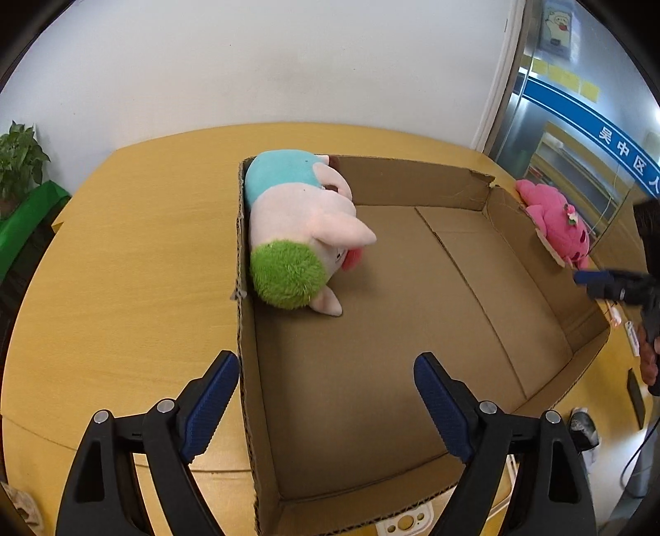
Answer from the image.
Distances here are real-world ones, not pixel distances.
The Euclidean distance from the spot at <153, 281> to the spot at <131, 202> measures 0.219 metres.
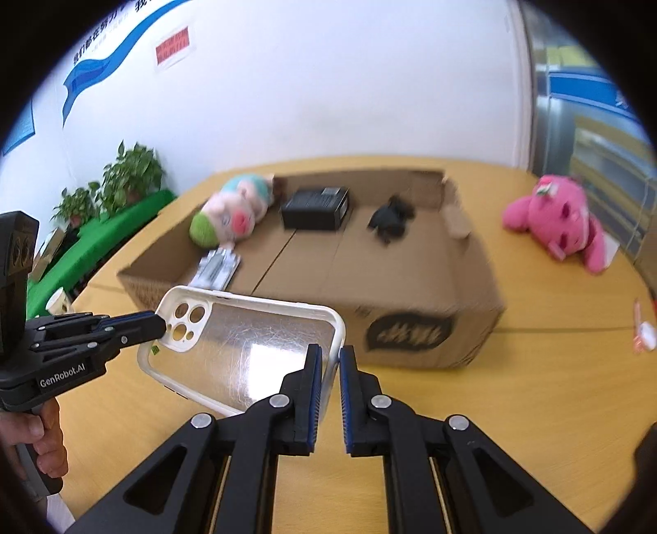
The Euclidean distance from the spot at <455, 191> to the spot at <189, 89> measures 1.164 metres.
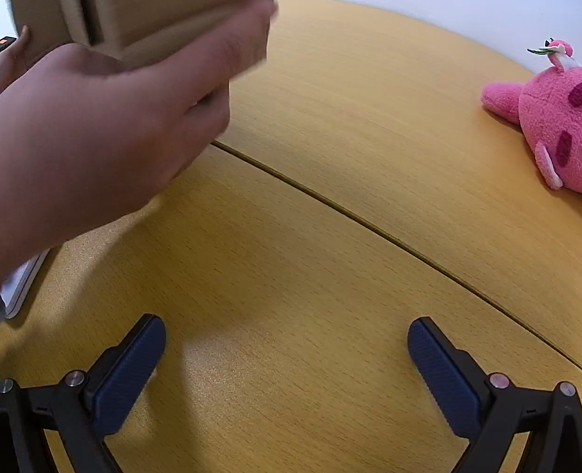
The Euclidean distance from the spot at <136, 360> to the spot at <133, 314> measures 0.046 metres.
